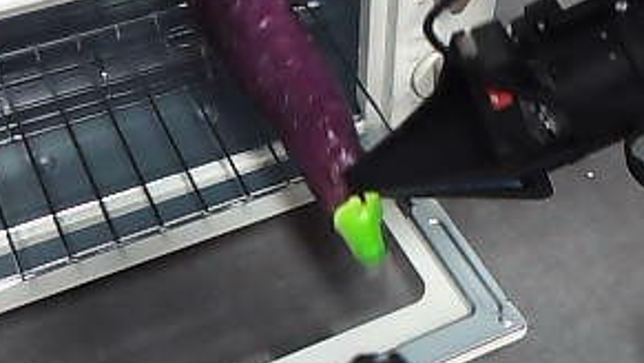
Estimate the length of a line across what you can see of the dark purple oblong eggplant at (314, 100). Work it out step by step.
True span ≈ 4.1 cm
Edge pixels: (275, 126), (342, 82)
Span in pixels = √((342 − 275)² + (126 − 82)²) = 80 px
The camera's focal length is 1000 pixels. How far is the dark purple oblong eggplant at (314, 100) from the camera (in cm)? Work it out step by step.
Distance = focal length × true span ÷ span in pixels = 1000 × 4.1 ÷ 80 = 51.2 cm
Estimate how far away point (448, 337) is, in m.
0.51
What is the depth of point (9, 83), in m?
0.61
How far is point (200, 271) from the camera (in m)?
0.58
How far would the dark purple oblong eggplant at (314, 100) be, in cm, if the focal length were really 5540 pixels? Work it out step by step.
Distance = focal length × true span ÷ span in pixels = 5540 × 4.1 ÷ 80 = 283.9 cm
